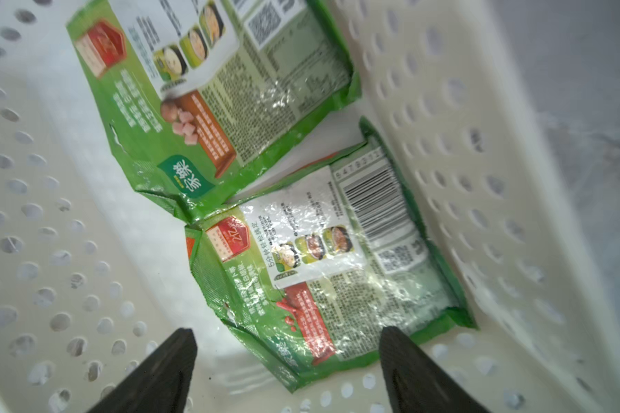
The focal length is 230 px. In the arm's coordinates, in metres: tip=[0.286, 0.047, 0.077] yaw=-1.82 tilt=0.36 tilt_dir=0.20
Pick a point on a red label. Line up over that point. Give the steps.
Red label: pixel (298, 303)
Where the gripper would land: (302, 282)
Offset right in the picture ≈ -0.003 m
Offset up in the picture ≈ -0.014 m
Picture right, in the arm's axes = (cos(yaw), sin(yaw)) = (cos(-1.82), sin(-1.82)) = (-0.247, -0.969)
Picture up, in the arm's axes = (-sin(yaw), cos(yaw)) = (0.969, -0.247)
Move = offset right * picture right + offset up * picture up = -0.003 * (-0.247, -0.969) + (-0.014) * (0.969, -0.247) = (-0.013, 0.006) m
New position = tip + move = (0.286, 0.047) + (-0.013, 0.006) = (0.273, 0.053) m
Distance to move = sqrt((-0.013)^2 + 0.006^2) = 0.014 m
Already lined up (within 0.02 m)? 0.014 < 0.02, so yes
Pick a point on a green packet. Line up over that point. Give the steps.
Green packet: pixel (215, 79)
Where the gripper would land: (302, 282)
Offset right in the picture ≈ -0.050 m
Offset up in the picture ≈ 0.110 m
Picture right, in the arm's axes = (cos(yaw), sin(yaw)) = (cos(-1.82), sin(-1.82)) = (-0.247, -0.969)
Picture up, in the arm's axes = (-sin(yaw), cos(yaw)) = (0.969, -0.247)
Move = offset right * picture right + offset up * picture up = -0.050 * (-0.247, -0.969) + 0.110 * (0.969, -0.247) = (0.119, 0.021) m
New position = tip + move = (0.286, 0.047) + (0.119, 0.021) = (0.405, 0.068) m
Distance to move = sqrt(0.119^2 + 0.021^2) = 0.121 m
Already lined up (within 0.02 m)? 0.121 >= 0.02, so no
